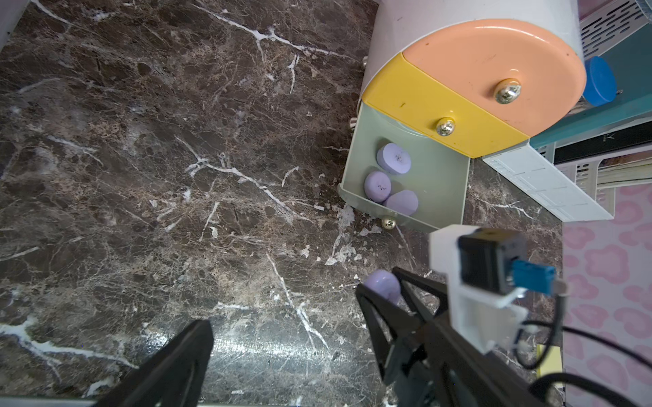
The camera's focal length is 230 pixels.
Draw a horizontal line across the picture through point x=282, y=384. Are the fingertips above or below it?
above

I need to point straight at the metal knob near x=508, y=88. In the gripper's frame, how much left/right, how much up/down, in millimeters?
192 millimeters to the right; 81 millimeters up

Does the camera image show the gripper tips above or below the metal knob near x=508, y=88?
below

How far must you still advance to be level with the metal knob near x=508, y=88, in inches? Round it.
roughly 8 inches

